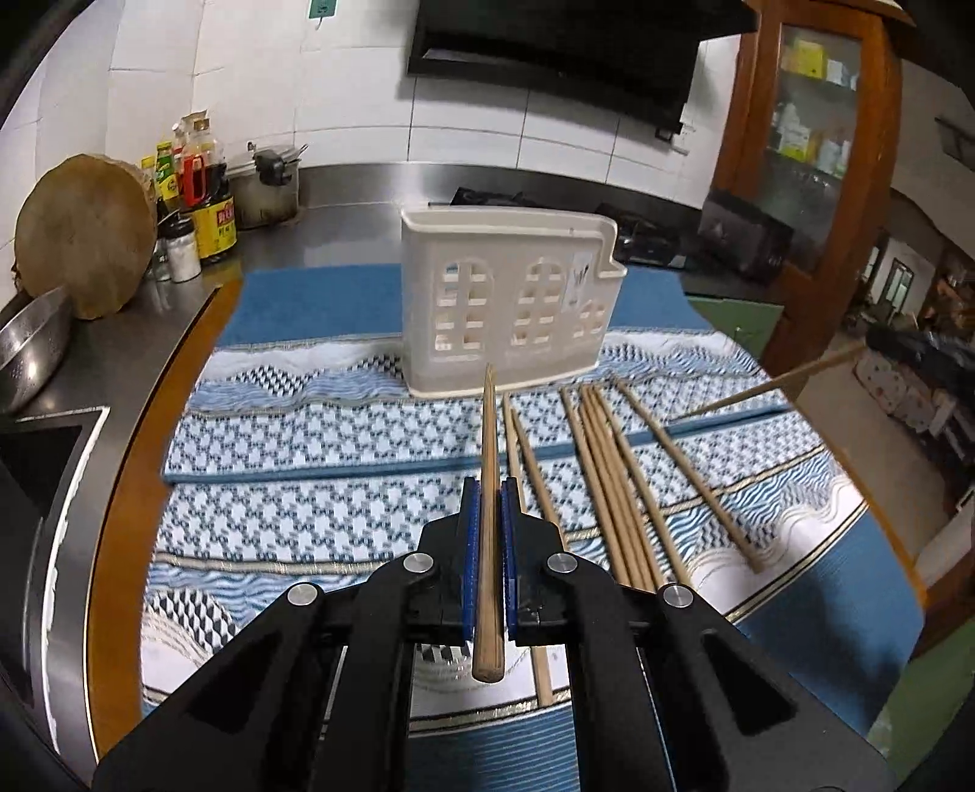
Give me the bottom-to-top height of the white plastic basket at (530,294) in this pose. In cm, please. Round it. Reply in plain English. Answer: I'd say 14 centimeters.
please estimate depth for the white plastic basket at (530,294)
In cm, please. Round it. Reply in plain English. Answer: It's roughly 28 centimeters from the lens.
